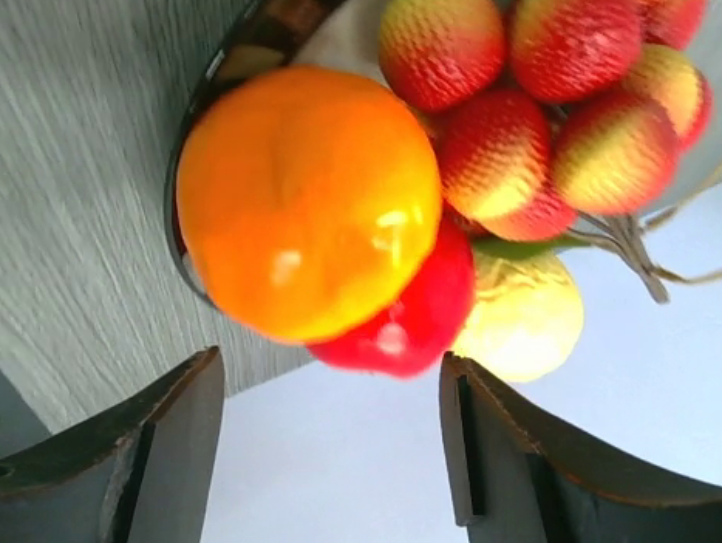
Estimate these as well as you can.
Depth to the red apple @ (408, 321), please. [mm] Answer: 222
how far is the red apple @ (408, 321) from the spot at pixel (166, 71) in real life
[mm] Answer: 117
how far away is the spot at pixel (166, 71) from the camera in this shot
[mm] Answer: 185
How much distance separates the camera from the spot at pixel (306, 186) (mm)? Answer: 146
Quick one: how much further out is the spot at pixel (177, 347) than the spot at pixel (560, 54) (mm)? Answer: 140
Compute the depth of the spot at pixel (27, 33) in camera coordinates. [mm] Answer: 155
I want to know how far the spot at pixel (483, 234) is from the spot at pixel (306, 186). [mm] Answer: 146
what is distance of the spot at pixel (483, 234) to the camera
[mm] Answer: 276
